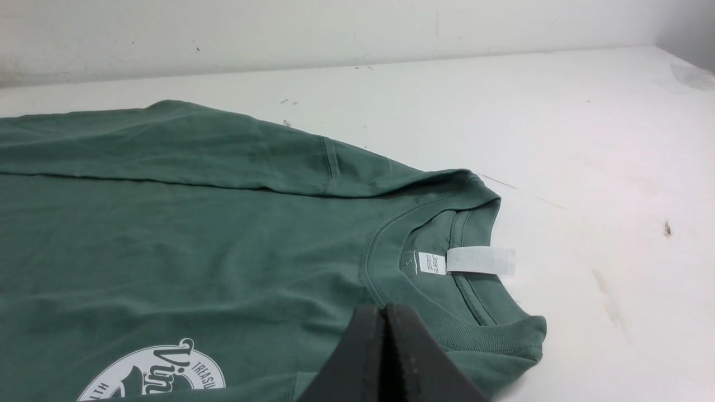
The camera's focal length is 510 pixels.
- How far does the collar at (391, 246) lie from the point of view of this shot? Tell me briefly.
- 37.8 centimeters or so.
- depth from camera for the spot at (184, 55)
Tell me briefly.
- 72.6 centimeters from the camera.
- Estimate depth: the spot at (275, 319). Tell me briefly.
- About 32.3 centimeters.
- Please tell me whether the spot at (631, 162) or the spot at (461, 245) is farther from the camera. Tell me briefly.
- The spot at (631, 162) is farther.
